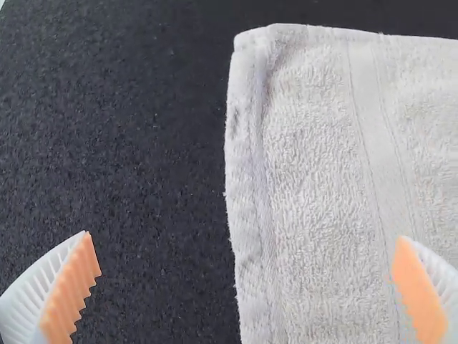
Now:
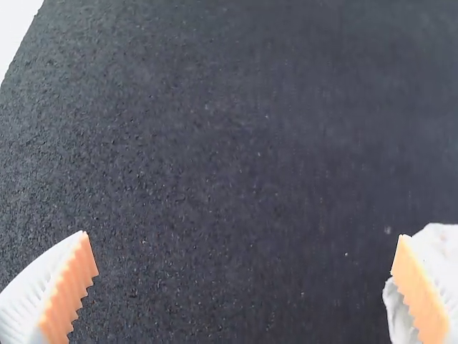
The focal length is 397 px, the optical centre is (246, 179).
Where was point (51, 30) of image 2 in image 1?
out of view
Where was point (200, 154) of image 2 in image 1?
[158, 322]
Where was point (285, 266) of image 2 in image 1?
out of view
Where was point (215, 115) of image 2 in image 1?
[170, 255]
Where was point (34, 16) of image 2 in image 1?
out of view
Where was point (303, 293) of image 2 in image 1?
out of view
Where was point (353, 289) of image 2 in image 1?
out of view
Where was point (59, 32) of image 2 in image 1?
out of view
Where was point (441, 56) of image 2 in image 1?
out of view
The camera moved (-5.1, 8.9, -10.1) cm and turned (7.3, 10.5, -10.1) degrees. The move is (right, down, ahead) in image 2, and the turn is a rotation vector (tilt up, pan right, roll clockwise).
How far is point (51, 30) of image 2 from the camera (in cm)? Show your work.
In image 1: out of view, so can't triangulate
Estimated depth ≈ 27.6 cm
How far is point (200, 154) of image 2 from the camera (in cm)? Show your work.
In image 1: (158, 322)
Lens distortion: too large to triangulate
Estimated depth ≈ 24.4 cm
